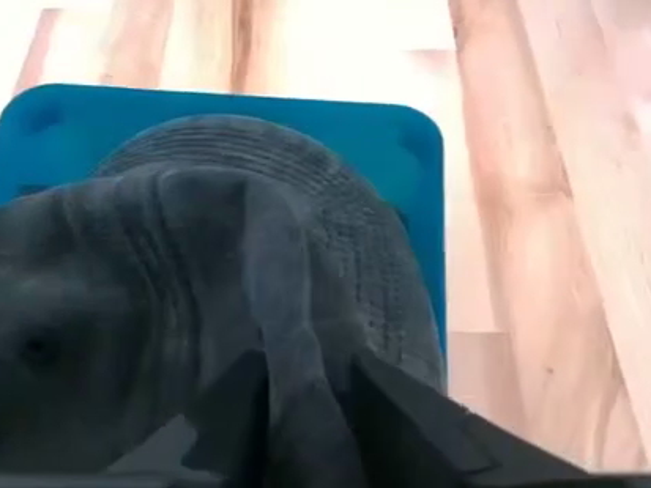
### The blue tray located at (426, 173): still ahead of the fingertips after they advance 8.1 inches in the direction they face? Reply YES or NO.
NO

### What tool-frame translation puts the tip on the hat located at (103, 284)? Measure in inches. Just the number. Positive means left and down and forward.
1.9, -0.6, 0.8

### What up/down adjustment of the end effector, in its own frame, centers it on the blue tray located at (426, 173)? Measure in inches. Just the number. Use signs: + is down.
-1.1

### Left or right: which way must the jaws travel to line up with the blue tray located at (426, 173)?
right

